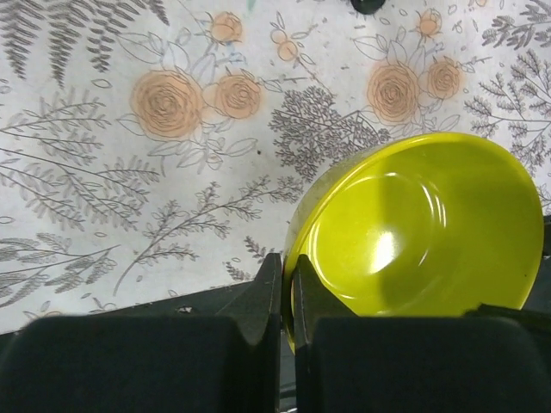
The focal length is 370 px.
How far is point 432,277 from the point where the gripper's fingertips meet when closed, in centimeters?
8.0

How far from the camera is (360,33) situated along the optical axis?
0.24m

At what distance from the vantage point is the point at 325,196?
119mm

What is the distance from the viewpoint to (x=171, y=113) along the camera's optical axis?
21.8cm

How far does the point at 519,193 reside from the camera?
0.466ft

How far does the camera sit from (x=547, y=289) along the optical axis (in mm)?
293

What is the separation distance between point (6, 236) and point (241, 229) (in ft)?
0.42

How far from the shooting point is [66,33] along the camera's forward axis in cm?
20.3

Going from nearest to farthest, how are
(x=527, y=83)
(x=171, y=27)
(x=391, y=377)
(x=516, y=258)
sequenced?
(x=391, y=377)
(x=516, y=258)
(x=171, y=27)
(x=527, y=83)

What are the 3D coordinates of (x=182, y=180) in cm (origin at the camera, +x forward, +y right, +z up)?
(22.3, -5.5, 1.6)

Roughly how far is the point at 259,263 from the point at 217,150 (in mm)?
76

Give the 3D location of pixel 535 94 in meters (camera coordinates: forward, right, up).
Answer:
(0.275, 0.201, 0.087)

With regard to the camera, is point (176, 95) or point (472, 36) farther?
point (472, 36)

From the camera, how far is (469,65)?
0.26 metres

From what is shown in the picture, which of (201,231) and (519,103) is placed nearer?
(201,231)

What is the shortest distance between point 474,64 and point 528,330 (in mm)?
213

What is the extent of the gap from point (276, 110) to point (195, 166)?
0.06 metres

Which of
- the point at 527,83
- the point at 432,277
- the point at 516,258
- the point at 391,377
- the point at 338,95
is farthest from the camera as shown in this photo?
the point at 527,83

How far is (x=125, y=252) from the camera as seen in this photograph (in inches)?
8.66

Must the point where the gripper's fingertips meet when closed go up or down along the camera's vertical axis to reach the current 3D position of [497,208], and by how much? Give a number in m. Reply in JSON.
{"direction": "up", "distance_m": 0.019}

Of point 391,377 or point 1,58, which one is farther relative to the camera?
point 1,58

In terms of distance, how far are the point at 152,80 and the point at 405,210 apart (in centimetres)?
15.6

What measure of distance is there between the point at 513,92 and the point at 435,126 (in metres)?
0.07

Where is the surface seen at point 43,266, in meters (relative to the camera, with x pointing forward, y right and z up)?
(0.211, -0.129, -0.033)

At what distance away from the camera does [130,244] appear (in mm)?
220

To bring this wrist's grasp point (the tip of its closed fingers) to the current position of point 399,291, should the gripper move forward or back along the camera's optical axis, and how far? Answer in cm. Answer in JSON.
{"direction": "forward", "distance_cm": 3.2}

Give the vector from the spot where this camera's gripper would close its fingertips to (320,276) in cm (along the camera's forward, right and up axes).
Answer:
(2.3, 1.5, -1.2)
